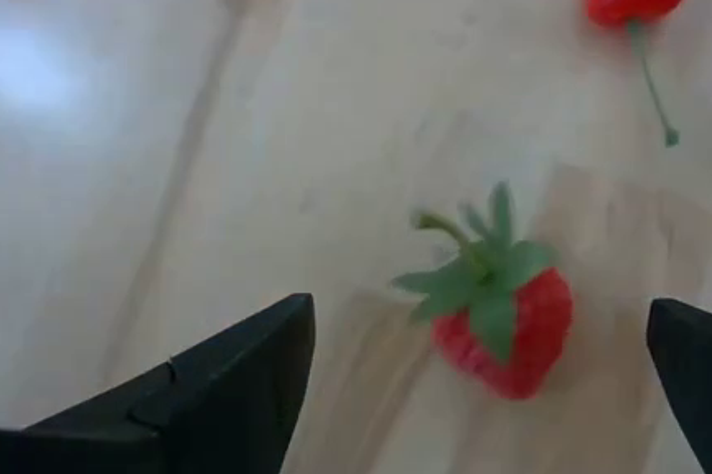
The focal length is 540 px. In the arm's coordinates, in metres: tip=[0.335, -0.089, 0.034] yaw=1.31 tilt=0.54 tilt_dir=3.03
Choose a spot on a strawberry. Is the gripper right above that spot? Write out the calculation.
Strawberry: at (498, 300)
Spot straight below the gripper: (484, 318)
Offset right in the picture ~ 0.002 m
Offset up in the picture ~ 0.003 m
Picture right, in the arm's axes = (cos(yaw), sin(yaw)) = (cos(1.31), sin(1.31)) = (0.258, 0.966)
Picture up, in the arm's axes = (-sin(yaw), cos(yaw)) = (-0.966, 0.258)
Move = offset right * picture right + offset up * picture up = 0.002 * (0.258, 0.966) + 0.003 * (-0.966, 0.258) = (-0.002, 0.003) m
Goal = tip + move = (0.335, -0.089) + (-0.002, 0.003) = (0.333, -0.086) m
Distance to move = sqrt((-0.002)**2 + 0.003**2) = 0.004 m
Lined up (within 0.02 m)? 0.004 < 0.02, so yes
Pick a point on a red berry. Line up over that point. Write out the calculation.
Red berry: at (513, 377)
Spot straight below the gripper: (484, 318)
Offset right in the picture ~ 0.006 m
Offset up in the picture ~ -0.013 m
Picture right, in the arm's axes = (cos(yaw), sin(yaw)) = (cos(1.31), sin(1.31)) = (0.258, 0.966)
Picture up, in the arm's axes = (-sin(yaw), cos(yaw)) = (-0.966, 0.258)
Move = offset right * picture right + offset up * picture up = 0.006 * (0.258, 0.966) + (-0.013) * (-0.966, 0.258) = (0.014, 0.002) m
Goal = tip + move = (0.335, -0.089) + (0.014, 0.002) = (0.349, -0.087) m
Distance to move = sqrt(0.014**2 + 0.002**2) = 0.014 m
Lined up to begin with (within 0.02 m)? 0.014 < 0.02, so yes
